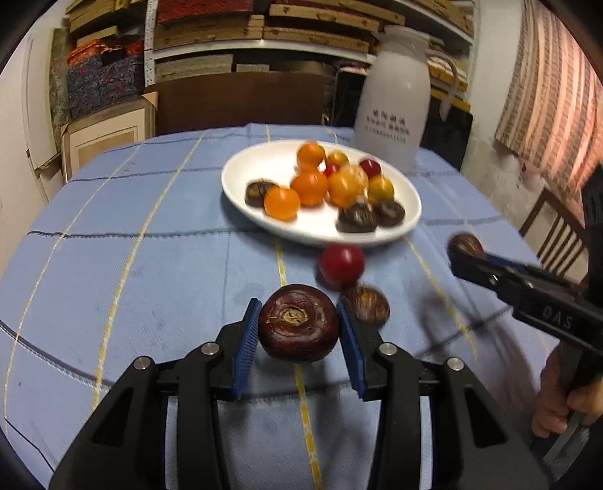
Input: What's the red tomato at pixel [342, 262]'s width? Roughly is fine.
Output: 4 cm
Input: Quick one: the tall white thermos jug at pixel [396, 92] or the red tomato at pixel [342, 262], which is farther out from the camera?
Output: the tall white thermos jug
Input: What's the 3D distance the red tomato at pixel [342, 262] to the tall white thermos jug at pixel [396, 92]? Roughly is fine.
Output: 34 cm
